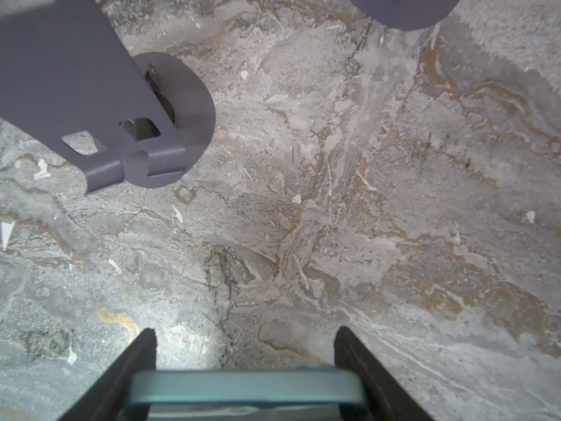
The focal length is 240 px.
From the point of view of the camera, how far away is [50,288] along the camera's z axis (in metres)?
0.139

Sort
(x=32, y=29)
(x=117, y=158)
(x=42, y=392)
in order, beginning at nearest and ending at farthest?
1. (x=32, y=29)
2. (x=117, y=158)
3. (x=42, y=392)

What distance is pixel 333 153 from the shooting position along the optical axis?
0.161m

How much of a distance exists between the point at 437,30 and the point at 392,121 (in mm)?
62

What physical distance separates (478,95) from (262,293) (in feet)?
0.595

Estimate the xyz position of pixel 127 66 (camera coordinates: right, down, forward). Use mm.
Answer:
(-51, -45, 70)

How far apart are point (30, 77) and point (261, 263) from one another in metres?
0.133

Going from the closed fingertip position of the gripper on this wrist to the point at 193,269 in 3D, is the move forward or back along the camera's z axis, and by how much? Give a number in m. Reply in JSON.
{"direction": "forward", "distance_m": 0.055}

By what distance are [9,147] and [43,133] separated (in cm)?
10.9

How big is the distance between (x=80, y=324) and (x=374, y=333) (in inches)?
7.62

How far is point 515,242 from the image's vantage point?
0.171 m

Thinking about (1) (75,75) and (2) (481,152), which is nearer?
(1) (75,75)

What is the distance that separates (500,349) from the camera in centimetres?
16.9

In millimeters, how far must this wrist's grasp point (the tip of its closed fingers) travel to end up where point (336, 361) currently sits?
39

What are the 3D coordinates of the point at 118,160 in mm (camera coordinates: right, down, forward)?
(-86, -25, 112)

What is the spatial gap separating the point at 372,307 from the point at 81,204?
0.204m

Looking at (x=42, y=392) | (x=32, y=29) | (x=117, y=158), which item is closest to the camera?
(x=32, y=29)

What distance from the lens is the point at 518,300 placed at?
0.559ft

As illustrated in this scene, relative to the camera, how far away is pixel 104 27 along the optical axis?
58 millimetres

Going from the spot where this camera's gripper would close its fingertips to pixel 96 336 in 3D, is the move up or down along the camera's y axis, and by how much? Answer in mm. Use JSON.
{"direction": "down", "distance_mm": 31}

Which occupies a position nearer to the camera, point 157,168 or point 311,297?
point 157,168

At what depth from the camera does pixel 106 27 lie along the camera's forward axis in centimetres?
5.8

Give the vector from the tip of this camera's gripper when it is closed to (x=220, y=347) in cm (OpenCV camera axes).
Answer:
(-2.3, 3.4, 5.5)

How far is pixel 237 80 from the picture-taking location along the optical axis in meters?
0.155

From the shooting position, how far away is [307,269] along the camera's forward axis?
15.7 centimetres

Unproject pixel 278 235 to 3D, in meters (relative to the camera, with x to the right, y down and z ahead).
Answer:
(-0.003, 0.015, 0.155)

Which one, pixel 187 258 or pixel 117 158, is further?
pixel 187 258
